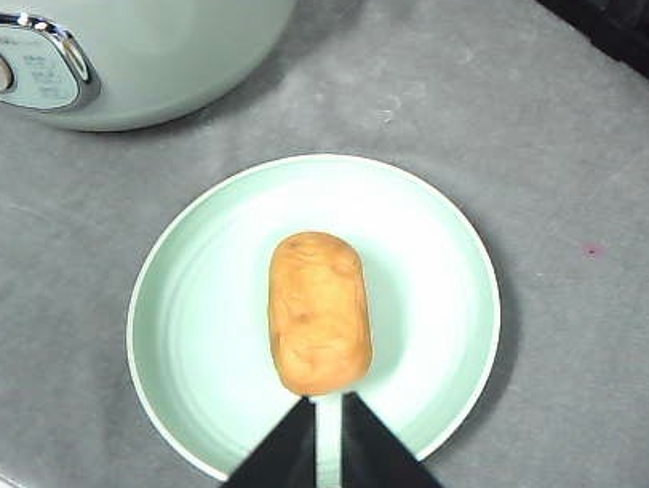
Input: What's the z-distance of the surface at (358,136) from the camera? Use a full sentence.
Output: The camera is separated from the surface at (358,136) by 474 millimetres.
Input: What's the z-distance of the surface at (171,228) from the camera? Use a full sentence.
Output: The camera is separated from the surface at (171,228) by 420 millimetres.
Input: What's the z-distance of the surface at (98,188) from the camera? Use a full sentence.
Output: The camera is separated from the surface at (98,188) by 474 millimetres.
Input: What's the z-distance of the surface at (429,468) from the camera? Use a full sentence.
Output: The camera is separated from the surface at (429,468) by 363 millimetres.
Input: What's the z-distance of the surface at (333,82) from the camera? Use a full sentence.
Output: The camera is separated from the surface at (333,82) by 500 millimetres.
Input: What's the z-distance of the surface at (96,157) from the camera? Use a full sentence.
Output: The camera is separated from the surface at (96,157) by 488 millimetres.
